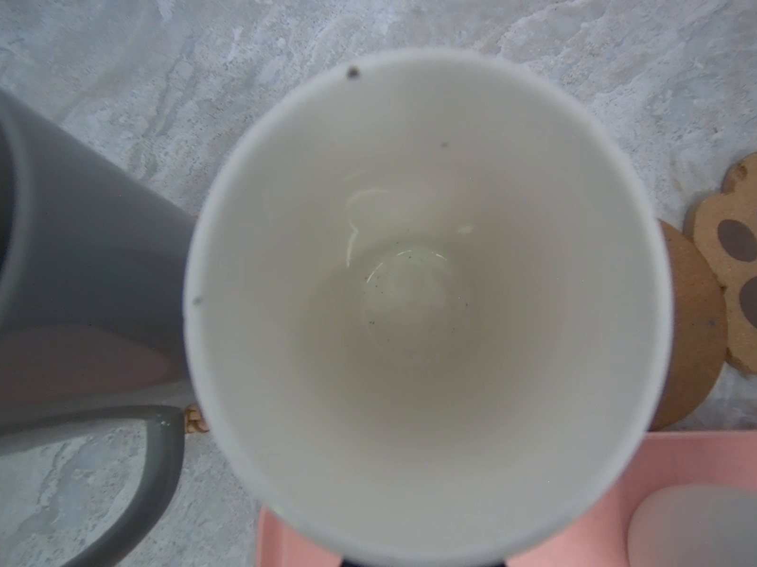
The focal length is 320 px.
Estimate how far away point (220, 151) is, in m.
0.191
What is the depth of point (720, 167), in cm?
19.0
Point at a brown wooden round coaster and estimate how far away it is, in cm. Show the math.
Pixel: (699, 308)
Opposite edges: (687, 414), (695, 247)
Size in pixels = sqrt((695 - 687)^2 + (414 - 247)^2) = 167 px
Actual size ≈ 8.1 cm
Depth = focal length * actual size / size in pixels = 320 * 8.1 / 167 = 15.5 cm
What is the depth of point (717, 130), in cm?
19.5
